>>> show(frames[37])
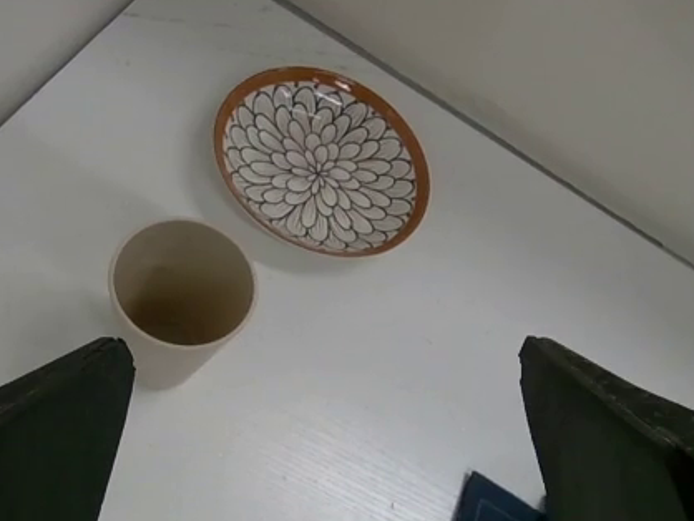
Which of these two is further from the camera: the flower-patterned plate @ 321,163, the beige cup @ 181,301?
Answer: flower-patterned plate
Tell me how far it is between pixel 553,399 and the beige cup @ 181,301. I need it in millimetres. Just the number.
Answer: 380
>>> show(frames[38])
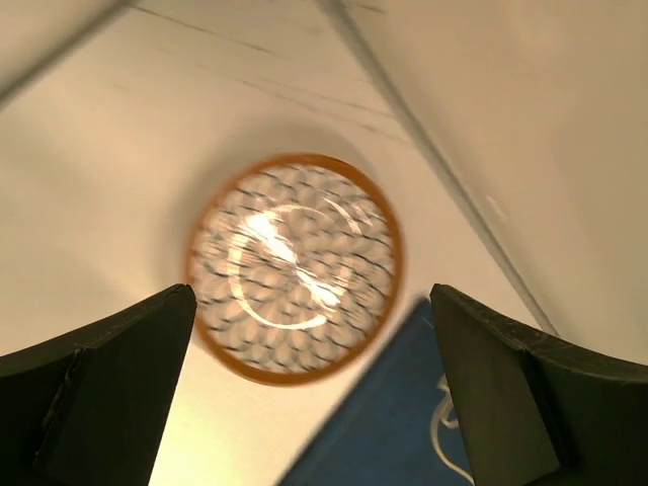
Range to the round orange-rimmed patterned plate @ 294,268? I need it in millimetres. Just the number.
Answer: 374
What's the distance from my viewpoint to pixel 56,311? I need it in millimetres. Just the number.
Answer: 298
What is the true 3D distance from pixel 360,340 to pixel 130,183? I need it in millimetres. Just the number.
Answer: 249
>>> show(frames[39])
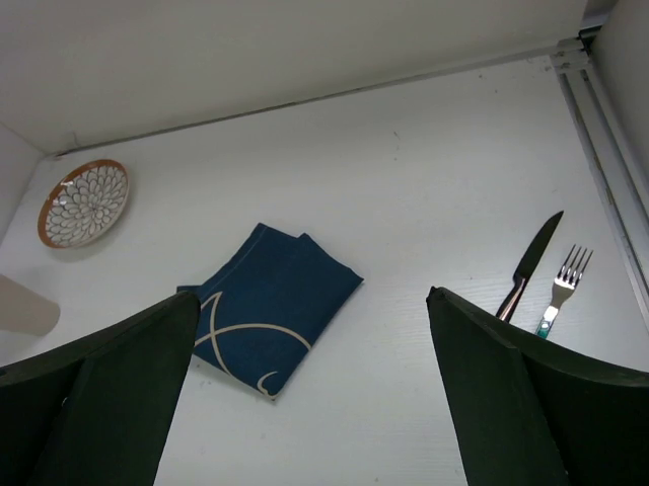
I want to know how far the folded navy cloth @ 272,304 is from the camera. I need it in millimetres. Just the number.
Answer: 554
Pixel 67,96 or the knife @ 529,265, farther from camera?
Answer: pixel 67,96
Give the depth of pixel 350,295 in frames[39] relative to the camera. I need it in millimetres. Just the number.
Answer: 555
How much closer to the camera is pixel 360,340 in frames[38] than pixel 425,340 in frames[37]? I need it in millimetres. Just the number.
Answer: 189
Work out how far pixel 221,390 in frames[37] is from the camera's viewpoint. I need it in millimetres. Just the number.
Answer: 494
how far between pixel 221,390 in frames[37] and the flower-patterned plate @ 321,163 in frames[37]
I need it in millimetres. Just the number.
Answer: 245
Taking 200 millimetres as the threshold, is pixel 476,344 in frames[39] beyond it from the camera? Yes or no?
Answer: no
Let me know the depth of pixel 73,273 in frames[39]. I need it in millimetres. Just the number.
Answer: 728
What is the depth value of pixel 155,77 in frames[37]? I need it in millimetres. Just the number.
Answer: 606
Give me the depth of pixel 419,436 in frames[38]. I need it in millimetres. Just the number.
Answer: 468
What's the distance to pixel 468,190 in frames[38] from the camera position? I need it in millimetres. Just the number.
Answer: 451
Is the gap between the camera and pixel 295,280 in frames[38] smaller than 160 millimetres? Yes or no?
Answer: no
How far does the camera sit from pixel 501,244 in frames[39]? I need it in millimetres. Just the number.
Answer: 530
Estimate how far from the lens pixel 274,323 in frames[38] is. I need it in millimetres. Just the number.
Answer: 372
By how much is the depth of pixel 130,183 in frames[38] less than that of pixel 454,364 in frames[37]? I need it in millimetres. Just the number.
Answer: 269
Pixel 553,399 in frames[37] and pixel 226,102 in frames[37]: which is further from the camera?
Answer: pixel 226,102 in frames[37]
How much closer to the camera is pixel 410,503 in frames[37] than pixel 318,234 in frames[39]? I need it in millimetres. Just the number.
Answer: 110
